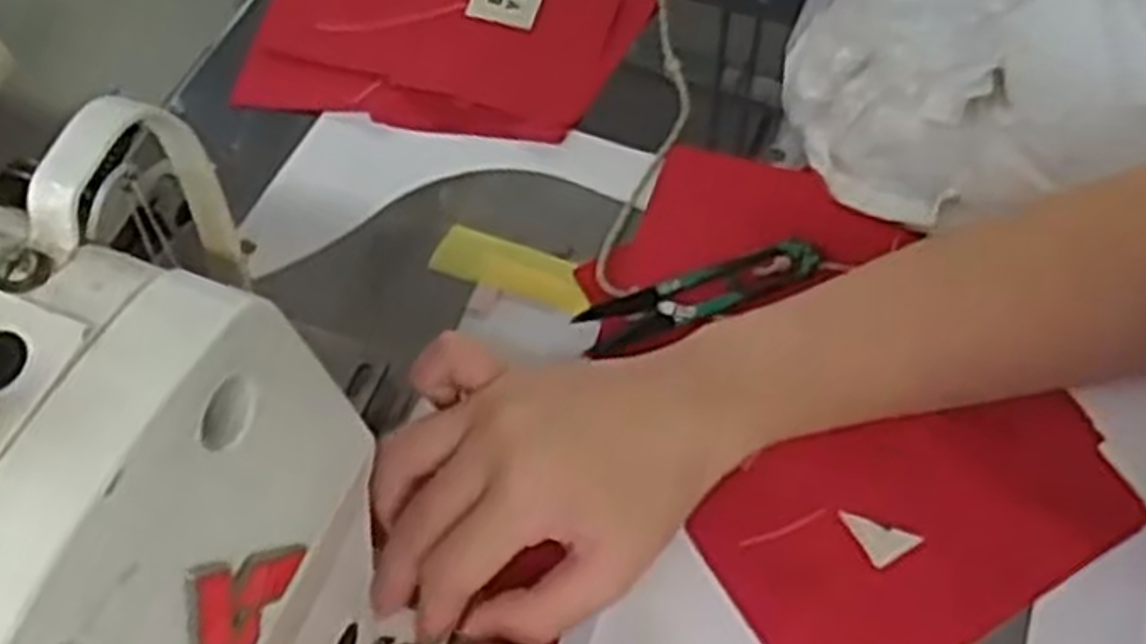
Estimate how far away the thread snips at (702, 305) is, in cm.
49.5
